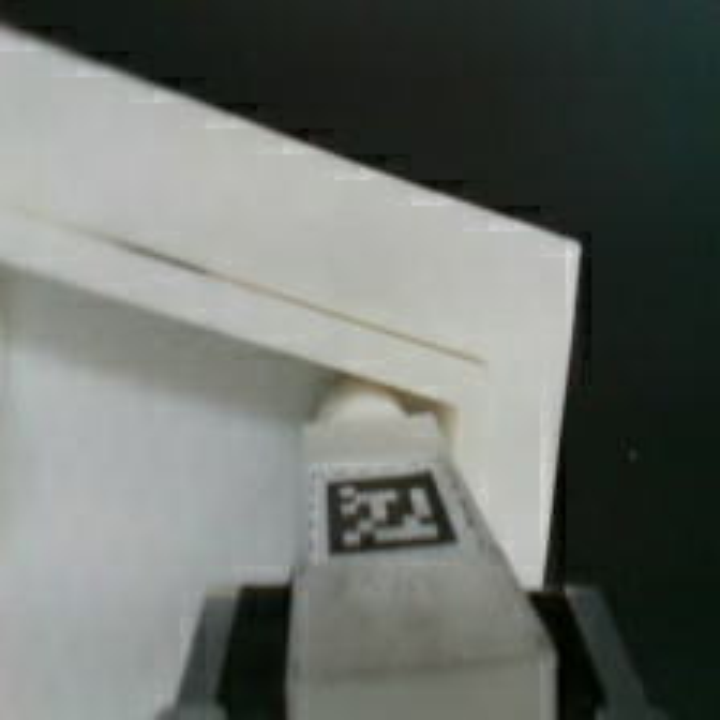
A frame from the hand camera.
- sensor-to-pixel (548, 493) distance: 13.0 cm.
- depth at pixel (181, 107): 11.7 cm.
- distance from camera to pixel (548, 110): 15.2 cm.
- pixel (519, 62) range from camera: 15.1 cm.
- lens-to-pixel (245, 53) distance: 14.4 cm.
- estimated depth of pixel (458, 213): 12.5 cm.
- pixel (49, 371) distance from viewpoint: 14.2 cm.
